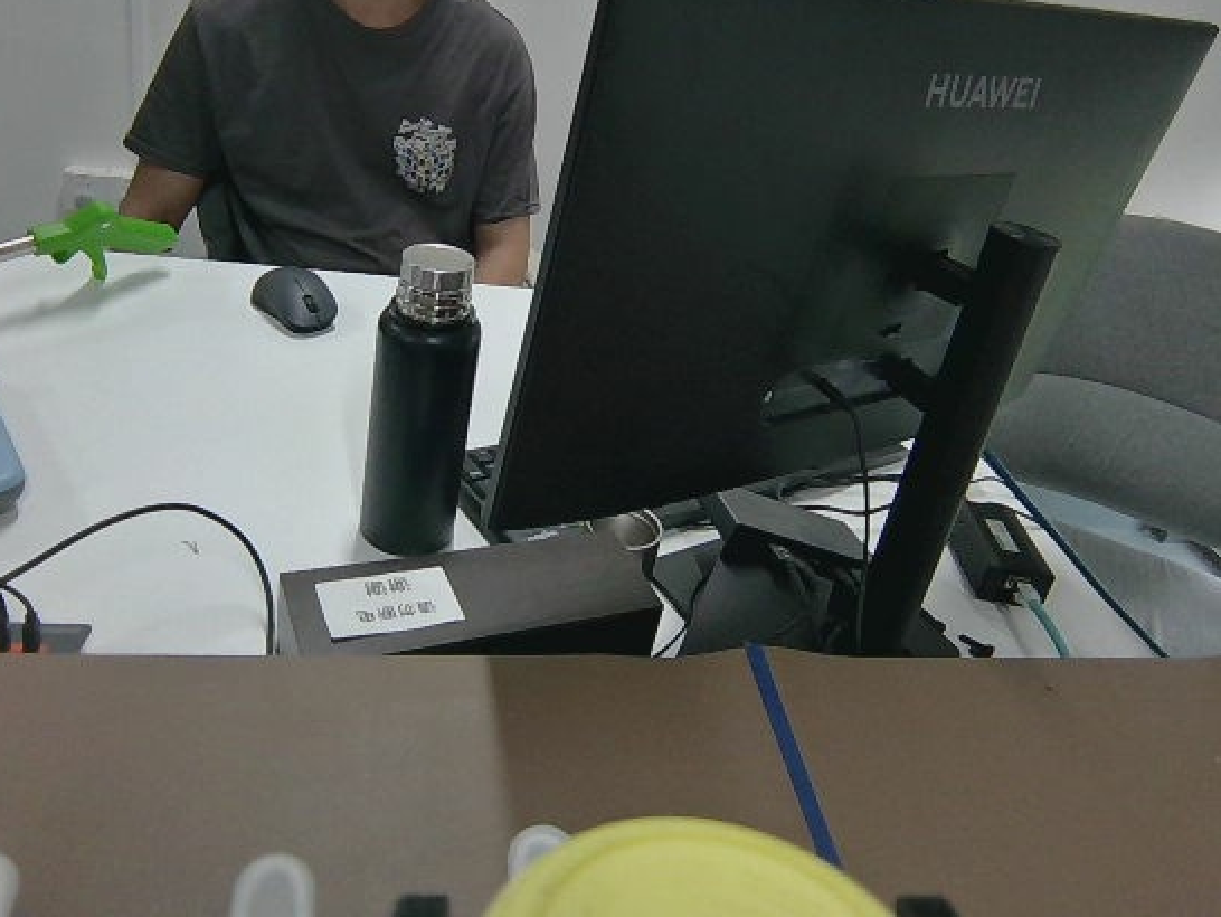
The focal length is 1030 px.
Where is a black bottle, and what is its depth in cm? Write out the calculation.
Position in the image: (428, 334)
Edges: (373, 394), (470, 405)
Apparent span = sqrt((470 - 373)^2 + (405 - 394)^2) = 98 px
Actual span ≈ 6.7 cm
Depth = focal length * actual span / apparent span = 1030 * 6.7 / 98 = 70.4 cm
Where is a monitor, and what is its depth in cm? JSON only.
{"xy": [799, 150], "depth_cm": 53.1}
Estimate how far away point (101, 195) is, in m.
2.22
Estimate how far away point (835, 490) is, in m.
0.93
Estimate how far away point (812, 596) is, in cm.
72.6
